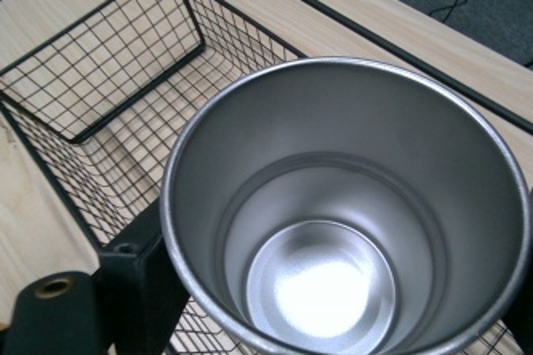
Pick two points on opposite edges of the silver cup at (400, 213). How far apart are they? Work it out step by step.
True size ≈ 7.1 cm
Opposite edges: (162, 213), (530, 213)
Apparent size = 530 - 162 = 368 px
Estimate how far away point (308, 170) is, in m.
0.111
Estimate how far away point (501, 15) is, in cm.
115.2
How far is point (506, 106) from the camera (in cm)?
26.0
